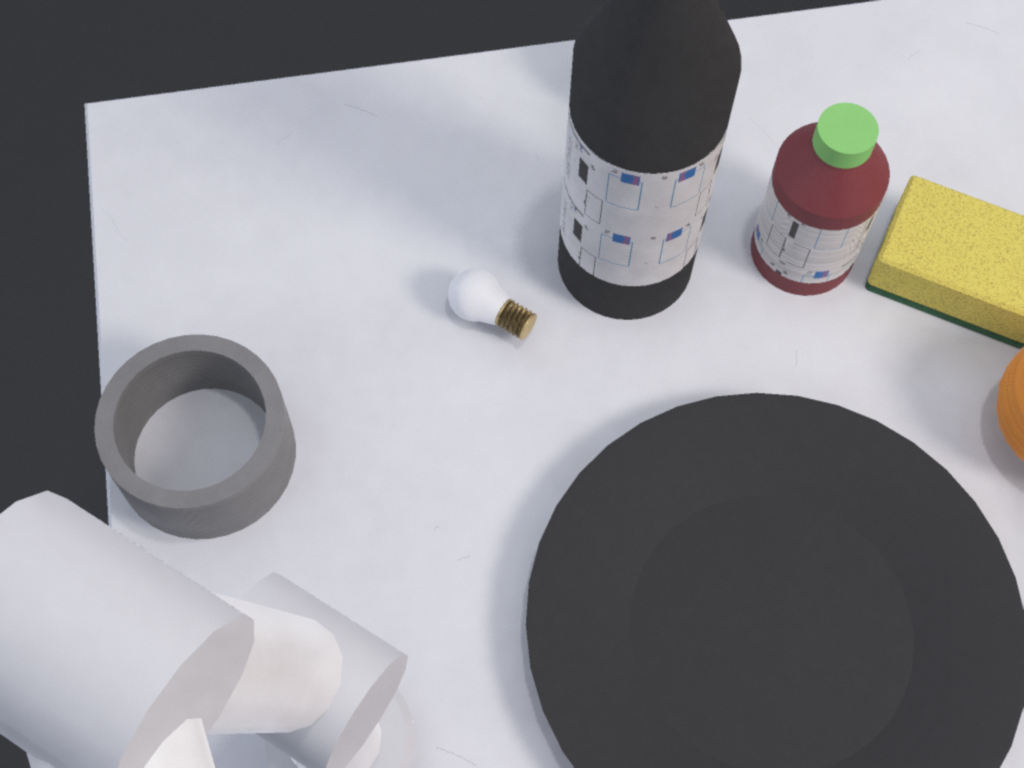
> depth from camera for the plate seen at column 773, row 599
Approximately 29.8 in.
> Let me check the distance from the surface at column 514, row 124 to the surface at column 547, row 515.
Straight line: 9.5 in.
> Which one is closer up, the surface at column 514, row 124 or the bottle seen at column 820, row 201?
Closer: the bottle seen at column 820, row 201
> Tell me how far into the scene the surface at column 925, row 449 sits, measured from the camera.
Roughly 31.3 in.
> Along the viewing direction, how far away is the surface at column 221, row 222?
Estimated at 33.4 in.
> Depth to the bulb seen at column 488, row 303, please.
It's roughly 31.6 in from the lens.
